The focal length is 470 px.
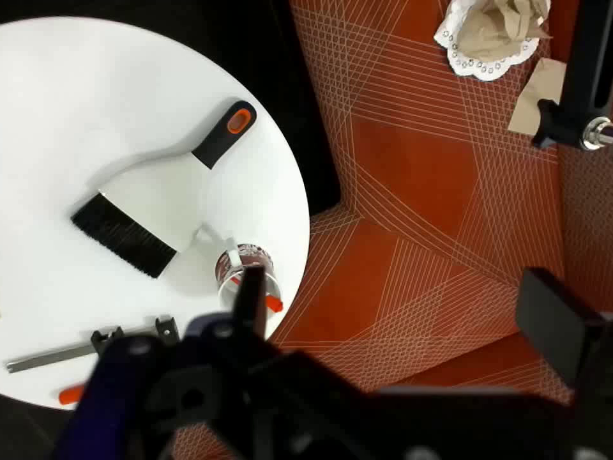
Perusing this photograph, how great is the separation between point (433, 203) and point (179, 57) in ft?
2.349

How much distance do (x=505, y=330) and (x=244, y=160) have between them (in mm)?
1033

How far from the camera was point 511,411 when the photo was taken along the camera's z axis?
0.090 m

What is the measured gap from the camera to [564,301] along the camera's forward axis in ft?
0.438

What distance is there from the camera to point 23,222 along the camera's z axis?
0.643 meters

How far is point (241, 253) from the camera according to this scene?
27.35 inches

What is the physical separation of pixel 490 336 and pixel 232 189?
99.4 centimetres

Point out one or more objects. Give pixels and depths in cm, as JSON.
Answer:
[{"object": "mug", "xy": [257, 255], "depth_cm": 71.4}]

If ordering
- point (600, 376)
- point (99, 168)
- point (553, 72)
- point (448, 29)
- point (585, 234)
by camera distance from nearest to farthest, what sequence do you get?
point (600, 376)
point (99, 168)
point (448, 29)
point (553, 72)
point (585, 234)

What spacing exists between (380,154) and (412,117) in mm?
104

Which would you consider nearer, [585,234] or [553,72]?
[553,72]

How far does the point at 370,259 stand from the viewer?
45.43 inches

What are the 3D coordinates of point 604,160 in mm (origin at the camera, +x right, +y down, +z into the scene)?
(666, -157, 1056)

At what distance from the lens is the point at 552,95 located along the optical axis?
1.048 metres

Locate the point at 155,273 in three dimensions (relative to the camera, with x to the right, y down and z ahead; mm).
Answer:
(-227, 65, 703)

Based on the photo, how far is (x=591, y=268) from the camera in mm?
1223

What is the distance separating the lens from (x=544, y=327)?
144 millimetres

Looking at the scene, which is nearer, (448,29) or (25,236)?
(25,236)
